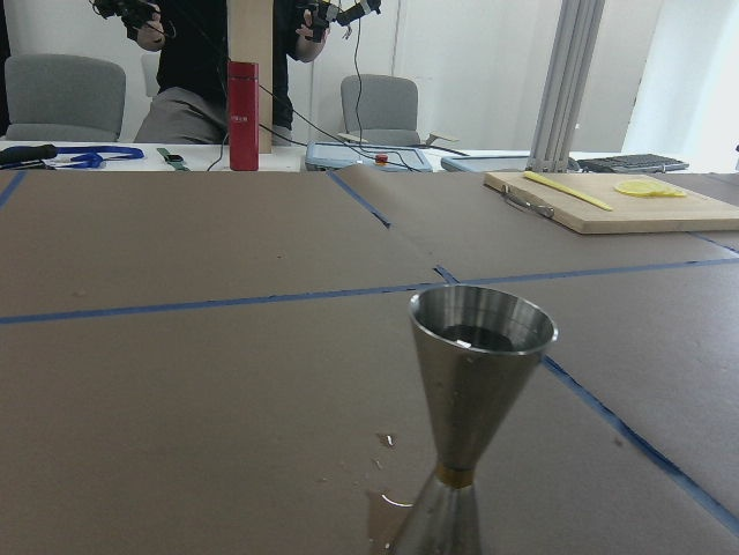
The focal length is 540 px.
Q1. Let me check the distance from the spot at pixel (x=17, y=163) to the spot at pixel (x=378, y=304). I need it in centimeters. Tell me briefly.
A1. Going straight from the spot at pixel (x=17, y=163) to the spot at pixel (x=378, y=304) covers 81.0 centimeters.

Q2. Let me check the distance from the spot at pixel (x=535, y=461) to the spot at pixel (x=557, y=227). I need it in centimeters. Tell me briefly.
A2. Going straight from the spot at pixel (x=535, y=461) to the spot at pixel (x=557, y=227) covers 44.4 centimeters.

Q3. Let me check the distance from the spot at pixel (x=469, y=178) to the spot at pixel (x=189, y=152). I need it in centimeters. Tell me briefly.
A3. Going straight from the spot at pixel (x=469, y=178) to the spot at pixel (x=189, y=152) covers 75.7 centimeters.

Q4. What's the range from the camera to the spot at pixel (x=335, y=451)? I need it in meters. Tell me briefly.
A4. The spot at pixel (x=335, y=451) lies at roughly 0.281 meters from the camera.

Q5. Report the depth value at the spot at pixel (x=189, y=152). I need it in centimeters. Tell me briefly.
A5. The distance between the lens and the spot at pixel (x=189, y=152) is 130.2 centimeters.

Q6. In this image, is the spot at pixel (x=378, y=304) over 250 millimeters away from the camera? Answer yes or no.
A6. Yes.

